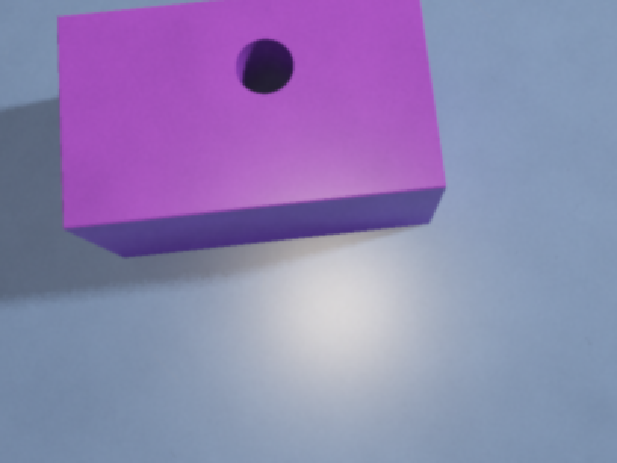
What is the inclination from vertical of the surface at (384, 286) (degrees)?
90 degrees
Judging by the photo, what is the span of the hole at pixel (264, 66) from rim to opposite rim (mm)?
19 millimeters
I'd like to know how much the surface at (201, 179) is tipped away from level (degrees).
0 degrees
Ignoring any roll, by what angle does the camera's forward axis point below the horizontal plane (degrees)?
81 degrees
